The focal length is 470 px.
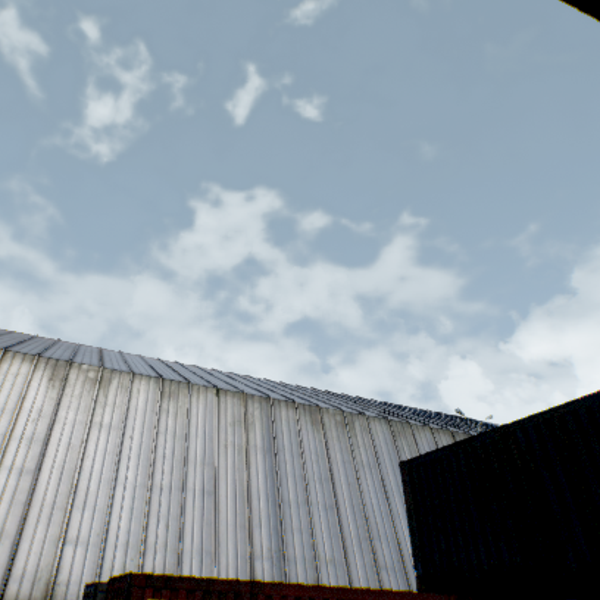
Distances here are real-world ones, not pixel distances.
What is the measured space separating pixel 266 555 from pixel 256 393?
25.6ft

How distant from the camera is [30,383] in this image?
19.8m

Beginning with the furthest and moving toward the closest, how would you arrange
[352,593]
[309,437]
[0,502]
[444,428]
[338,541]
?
1. [444,428]
2. [309,437]
3. [338,541]
4. [0,502]
5. [352,593]

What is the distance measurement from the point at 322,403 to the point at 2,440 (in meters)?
16.7

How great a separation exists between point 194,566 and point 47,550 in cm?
531

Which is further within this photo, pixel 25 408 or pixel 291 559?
pixel 291 559

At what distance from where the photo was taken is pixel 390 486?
82.6 ft

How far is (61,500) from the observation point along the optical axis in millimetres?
17665

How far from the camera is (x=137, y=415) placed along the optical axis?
21217 millimetres

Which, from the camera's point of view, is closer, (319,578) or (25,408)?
(25,408)

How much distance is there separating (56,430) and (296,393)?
15.9 m

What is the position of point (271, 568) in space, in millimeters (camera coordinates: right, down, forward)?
(-1258, 10490, 19857)

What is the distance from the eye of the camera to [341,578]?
21.0 meters

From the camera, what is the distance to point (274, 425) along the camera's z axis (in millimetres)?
24139

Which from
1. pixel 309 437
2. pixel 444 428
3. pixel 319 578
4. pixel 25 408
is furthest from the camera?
pixel 444 428

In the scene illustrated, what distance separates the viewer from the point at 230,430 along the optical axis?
22948 millimetres

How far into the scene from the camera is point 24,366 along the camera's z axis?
20115mm

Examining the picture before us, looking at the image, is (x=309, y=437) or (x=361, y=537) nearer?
(x=361, y=537)

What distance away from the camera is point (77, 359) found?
74.4ft

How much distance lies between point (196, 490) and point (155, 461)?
211cm

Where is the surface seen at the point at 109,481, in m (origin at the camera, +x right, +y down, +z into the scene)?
(-7.64, 7.18, 18.92)

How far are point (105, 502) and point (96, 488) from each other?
2.02 ft

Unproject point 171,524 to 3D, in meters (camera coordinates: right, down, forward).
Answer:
(-5.12, 8.70, 19.05)
